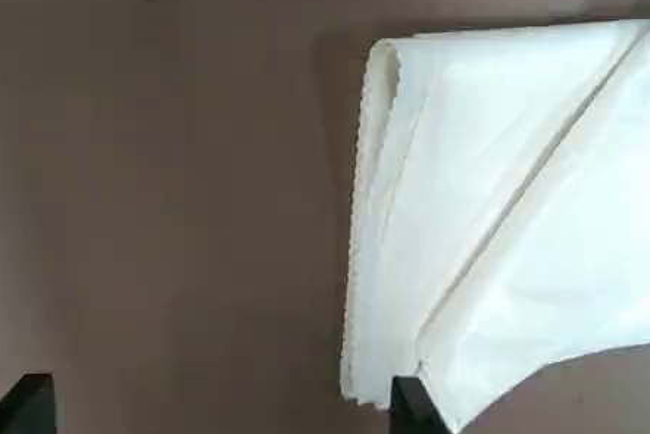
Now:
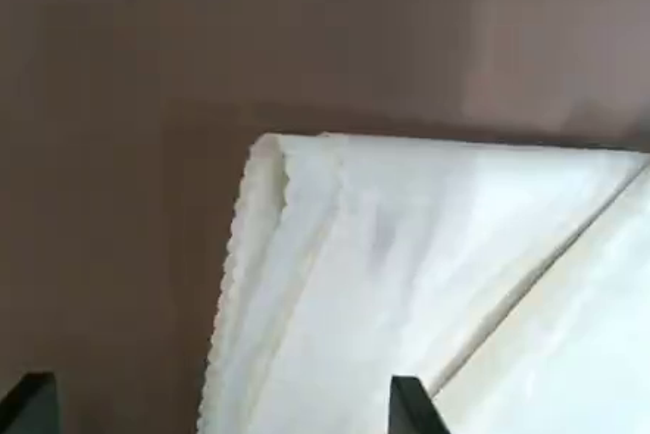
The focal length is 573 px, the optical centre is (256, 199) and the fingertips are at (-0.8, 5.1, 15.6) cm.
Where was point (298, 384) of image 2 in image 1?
[412, 213]
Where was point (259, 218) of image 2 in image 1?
[379, 99]
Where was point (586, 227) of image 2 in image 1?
[605, 81]
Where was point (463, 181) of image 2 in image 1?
[516, 57]
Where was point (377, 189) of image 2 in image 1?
[457, 69]
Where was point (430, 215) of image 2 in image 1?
[494, 84]
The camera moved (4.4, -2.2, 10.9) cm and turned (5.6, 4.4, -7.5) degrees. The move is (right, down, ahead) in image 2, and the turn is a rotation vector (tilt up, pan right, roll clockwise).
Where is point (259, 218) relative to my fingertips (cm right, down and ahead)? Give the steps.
In image 1: (379, 99)
Lens distortion: small
Corrected for the turn = (379, 99) rotated by (-5.6, -4.4, 7.5) degrees = (341, 170)
Shift in x = 341 - 259 = 82 px
Pixels from centre = 341 - 256 = 85 px
Depth = (focal length * move right - pixels from centre * move ahead) / shift = (573 * 4.4 - 85 * 10.9) / 82 = (2521.2 - 926.5) / 82 = 1594.7 / 82 = 19.4 cm
Right of the camera = (x - centre x) * depth / focal length = (259 - 256) * 19.4 / 573 = 0.1 cm
Down from the camera = (y - centre y) * depth / focal length = (218 - 199) * 19.4 / 573 = 0.6 cm
From the fingertips = (right, down, depth) - fingertips = (0.1, 0.6, 19.4) - (-0.8, 5.1, 15.6) = (0.9, -4.5, 3.8) cm
Is that point where the fingertips would close? no
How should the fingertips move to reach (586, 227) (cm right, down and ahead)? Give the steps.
In image 1: (605, 81)
Lens distortion: small
Corrected for the turn = (605, 81) rotated by (-5.6, -4.4, 7.5) degrees = (552, 183)
Shift in y = 183 - 227 = -44 px
Pixels from centre = 183 - 199 = -16 px
Depth = (focal length * move down - pixels from centre * move ahead) / shift = (573 * (-2.2) - (-16) * 10.9) / (-44) = (-1260.6 - (-174.4)) / (-44) = -1086.2 / (-44) = 24.7 cm
Right of the camera = (x - centre x) * depth / focal length = (586 - 256) * 24.7 / 573 = 14.2 cm
Down from the camera = (y - centre y) * depth / focal length = (227 - 199) * 24.7 / 573 = 1.2 cm
From the fingertips = (right, down, depth) - fingertips = (14.2, 1.2, 24.7) - (-0.8, 5.1, 15.6) = (15.0, -3.9, 9.1) cm
Is that point where the fingertips would close? no
